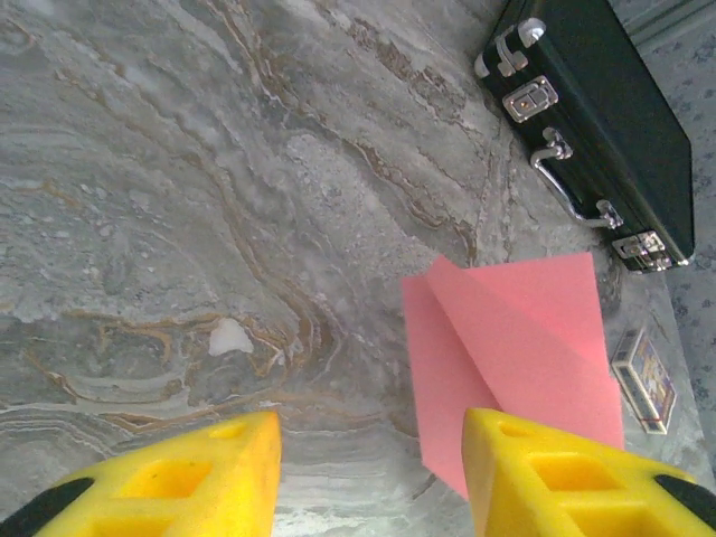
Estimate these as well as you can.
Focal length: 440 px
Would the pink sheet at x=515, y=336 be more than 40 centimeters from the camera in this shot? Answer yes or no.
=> no
